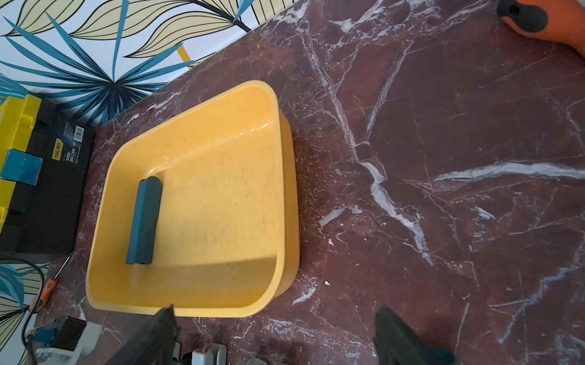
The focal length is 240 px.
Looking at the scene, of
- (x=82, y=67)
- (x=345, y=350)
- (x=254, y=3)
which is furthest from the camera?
(x=82, y=67)

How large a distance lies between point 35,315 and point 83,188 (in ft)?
0.984

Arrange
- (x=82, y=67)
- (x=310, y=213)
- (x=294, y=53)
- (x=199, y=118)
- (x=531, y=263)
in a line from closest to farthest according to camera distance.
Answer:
(x=531, y=263) → (x=310, y=213) → (x=199, y=118) → (x=294, y=53) → (x=82, y=67)

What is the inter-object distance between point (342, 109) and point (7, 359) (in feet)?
2.972

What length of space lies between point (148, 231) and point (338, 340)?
13.17 inches

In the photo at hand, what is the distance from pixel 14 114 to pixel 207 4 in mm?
500

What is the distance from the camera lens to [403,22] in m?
0.310

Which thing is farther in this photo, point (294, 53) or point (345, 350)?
point (294, 53)

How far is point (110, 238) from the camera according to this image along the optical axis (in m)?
0.389

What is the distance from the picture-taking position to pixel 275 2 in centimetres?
43.5

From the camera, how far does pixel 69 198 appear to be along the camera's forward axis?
554 mm

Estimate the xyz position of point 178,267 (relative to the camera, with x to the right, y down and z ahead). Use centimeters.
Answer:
(-17.8, 12.3, 36.6)

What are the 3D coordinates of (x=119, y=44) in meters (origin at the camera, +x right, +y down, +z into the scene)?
(-0.359, -0.266, 0.474)

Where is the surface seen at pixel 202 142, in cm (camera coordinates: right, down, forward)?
(-15.4, -6.3, 40.0)

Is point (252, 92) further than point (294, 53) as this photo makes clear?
No

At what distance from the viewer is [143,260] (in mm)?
384

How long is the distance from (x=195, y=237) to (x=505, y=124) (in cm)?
38.6

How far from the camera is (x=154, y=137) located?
1.271ft

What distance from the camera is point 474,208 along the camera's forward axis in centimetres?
23.1

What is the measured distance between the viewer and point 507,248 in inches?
8.44

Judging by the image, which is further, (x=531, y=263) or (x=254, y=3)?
(x=254, y=3)

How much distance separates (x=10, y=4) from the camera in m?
0.386

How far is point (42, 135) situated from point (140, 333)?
28.39 inches
